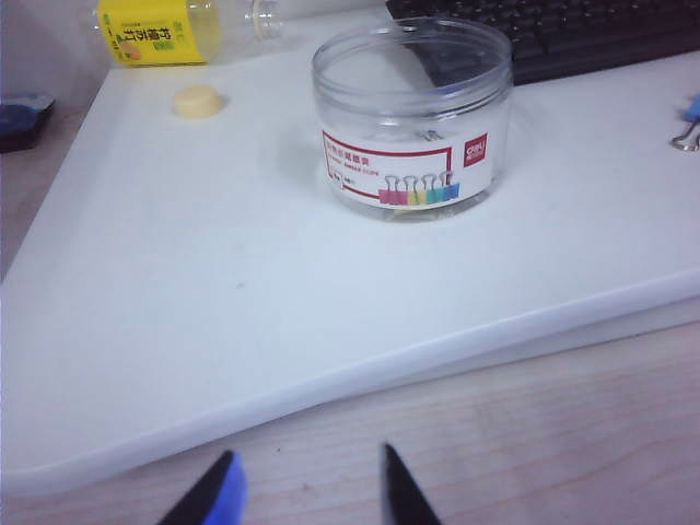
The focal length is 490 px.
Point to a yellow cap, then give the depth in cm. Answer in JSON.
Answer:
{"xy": [198, 101], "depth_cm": 36.8}

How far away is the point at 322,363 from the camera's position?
19.6 cm

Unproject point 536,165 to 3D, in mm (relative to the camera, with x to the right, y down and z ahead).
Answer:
(100, -56, 282)

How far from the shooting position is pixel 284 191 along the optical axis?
0.948ft

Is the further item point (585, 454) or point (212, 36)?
point (212, 36)

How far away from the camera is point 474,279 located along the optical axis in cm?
22.2

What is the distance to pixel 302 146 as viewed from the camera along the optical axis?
0.327 m

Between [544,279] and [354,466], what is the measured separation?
0.389 ft

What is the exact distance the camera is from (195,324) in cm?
21.8

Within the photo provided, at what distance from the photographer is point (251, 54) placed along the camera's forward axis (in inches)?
17.87

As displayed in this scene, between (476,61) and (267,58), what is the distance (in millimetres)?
250

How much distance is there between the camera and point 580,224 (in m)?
0.242

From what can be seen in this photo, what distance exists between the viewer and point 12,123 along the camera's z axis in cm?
48.9

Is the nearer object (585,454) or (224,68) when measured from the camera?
(585,454)

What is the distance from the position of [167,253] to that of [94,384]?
7.9 centimetres

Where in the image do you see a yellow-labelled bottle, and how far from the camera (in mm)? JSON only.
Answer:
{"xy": [165, 26], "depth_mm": 426}

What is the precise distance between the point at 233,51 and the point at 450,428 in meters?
0.377

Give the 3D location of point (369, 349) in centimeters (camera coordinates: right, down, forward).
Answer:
(0.4, 3.4, 19.9)
